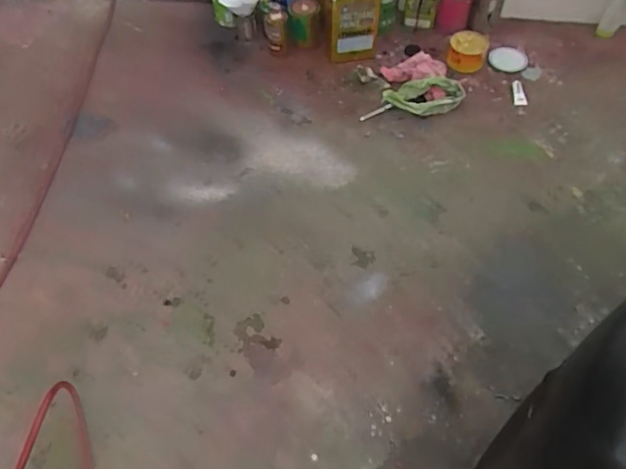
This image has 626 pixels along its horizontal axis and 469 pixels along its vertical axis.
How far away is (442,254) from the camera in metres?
1.25

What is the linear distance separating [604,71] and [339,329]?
138.2cm

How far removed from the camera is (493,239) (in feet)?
4.15

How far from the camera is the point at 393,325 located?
1.13m

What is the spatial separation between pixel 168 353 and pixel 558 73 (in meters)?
1.61

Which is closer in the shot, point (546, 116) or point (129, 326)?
point (129, 326)

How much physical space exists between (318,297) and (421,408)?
338mm

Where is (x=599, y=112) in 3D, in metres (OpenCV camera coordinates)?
(0.918, -0.391, 1.565)

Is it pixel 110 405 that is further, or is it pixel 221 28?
pixel 221 28

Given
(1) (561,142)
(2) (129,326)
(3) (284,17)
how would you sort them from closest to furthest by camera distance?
1. (2) (129,326)
2. (1) (561,142)
3. (3) (284,17)

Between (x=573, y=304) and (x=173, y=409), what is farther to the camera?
(x=573, y=304)

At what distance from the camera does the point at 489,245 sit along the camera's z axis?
1260 mm

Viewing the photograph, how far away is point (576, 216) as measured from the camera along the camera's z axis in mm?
1328

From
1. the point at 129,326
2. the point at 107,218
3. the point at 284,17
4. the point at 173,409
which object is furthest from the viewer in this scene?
the point at 284,17

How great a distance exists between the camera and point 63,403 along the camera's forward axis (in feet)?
3.42

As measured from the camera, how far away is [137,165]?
57.32 inches

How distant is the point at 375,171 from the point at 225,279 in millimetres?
532

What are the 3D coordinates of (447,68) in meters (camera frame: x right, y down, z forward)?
(0.463, -0.571, 1.672)

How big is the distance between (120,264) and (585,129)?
1.44 m

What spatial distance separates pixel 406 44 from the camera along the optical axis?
5.935ft

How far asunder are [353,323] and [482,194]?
543mm

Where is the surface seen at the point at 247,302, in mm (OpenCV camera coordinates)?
(-157, 162, 1172)

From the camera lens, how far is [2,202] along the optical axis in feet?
4.60
